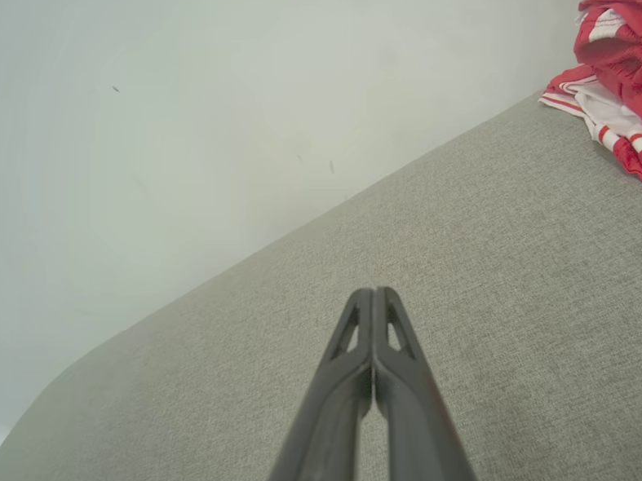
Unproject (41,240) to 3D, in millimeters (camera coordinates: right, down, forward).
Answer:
(-469, 2, 746)

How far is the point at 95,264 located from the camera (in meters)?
0.759

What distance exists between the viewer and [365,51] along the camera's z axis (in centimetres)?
52.1

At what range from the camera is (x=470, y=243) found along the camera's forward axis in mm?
247

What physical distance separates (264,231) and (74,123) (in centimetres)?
30.2

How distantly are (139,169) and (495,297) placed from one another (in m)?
0.589

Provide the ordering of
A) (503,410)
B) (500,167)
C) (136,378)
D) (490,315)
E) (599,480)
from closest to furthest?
(599,480) → (503,410) → (490,315) → (500,167) → (136,378)

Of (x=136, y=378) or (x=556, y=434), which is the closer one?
(x=556, y=434)

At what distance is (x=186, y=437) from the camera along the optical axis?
0.283 metres

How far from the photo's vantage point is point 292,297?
0.333 metres

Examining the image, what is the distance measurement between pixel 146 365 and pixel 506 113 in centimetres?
43.0

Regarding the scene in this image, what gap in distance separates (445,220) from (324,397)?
0.773 feet

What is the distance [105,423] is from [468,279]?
341 millimetres

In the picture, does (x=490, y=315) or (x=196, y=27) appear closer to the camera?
(x=490, y=315)

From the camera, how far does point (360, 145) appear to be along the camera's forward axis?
0.587m

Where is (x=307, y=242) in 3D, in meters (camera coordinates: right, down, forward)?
(-0.013, 0.003, 0.408)

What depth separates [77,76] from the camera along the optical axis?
58.8cm

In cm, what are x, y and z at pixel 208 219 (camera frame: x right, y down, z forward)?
(-17.9, -3.2, 68.3)

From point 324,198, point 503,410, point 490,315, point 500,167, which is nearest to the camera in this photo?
point 503,410

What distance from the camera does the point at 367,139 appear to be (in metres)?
0.580

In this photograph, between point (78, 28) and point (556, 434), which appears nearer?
point (556, 434)

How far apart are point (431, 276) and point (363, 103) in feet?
1.227

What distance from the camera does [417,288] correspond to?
0.809 feet
